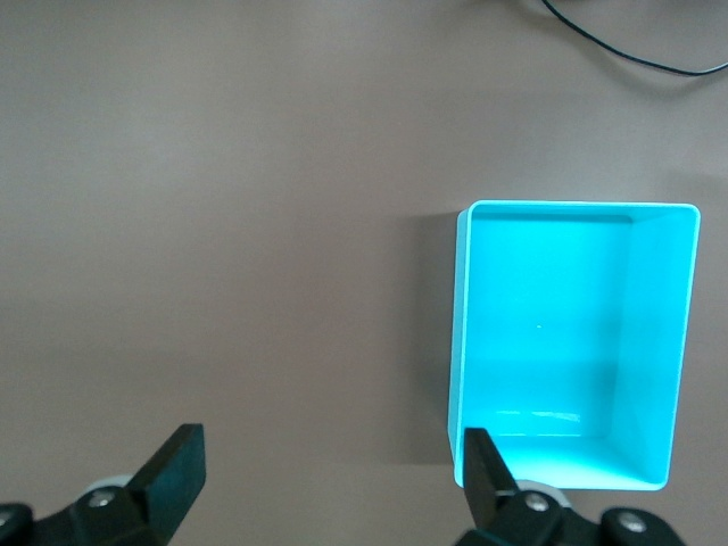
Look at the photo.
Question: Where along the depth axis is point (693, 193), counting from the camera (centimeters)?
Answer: 54.5 cm

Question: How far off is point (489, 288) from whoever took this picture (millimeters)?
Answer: 565 mm

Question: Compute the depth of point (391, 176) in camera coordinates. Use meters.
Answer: 0.545 m

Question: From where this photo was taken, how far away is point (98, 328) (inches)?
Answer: 22.5 in

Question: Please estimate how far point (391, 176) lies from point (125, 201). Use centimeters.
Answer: 33.5 cm

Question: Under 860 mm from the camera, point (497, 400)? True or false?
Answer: True

